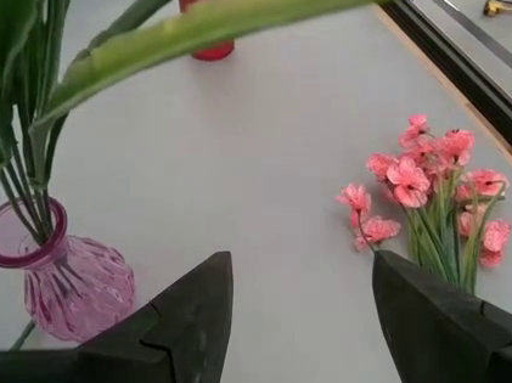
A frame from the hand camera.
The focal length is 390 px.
Q: fingertips to the pink vase at <56, 274>, forward component along the gripper's pointing direction only?
A. 7.5 centimetres
B. 11.6 centimetres
A: A
Q: Gripper needs to face the pink vase at <56, 274>. What's the shift across and up/down?
A. right: 11.7 centimetres; up: 4.7 centimetres
B. left: 11.7 centimetres; up: 4.7 centimetres
C. right: 11.7 centimetres; down: 4.7 centimetres
D. left: 11.7 centimetres; down: 4.7 centimetres
A: D
